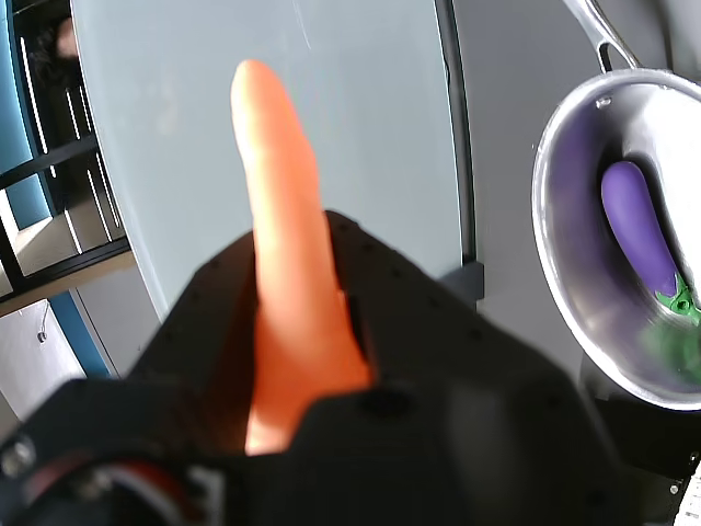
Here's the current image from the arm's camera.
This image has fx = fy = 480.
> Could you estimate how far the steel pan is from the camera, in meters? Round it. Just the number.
0.3
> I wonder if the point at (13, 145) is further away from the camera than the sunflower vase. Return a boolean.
not in this picture
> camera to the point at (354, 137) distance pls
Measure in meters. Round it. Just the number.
0.5
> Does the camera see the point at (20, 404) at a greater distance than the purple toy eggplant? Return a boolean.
true
